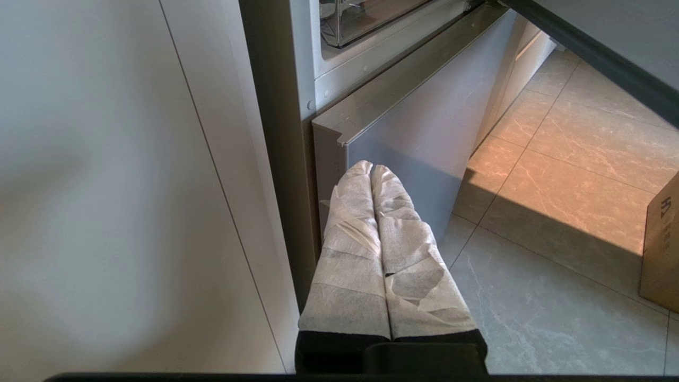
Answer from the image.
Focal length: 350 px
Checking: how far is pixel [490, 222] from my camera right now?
129.9 cm

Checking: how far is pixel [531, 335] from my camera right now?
100.6 cm

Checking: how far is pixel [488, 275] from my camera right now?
114.5 cm

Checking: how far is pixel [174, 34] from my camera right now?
24.9 cm

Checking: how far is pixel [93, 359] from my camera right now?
32.9 cm

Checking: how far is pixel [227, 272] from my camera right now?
43.2 cm

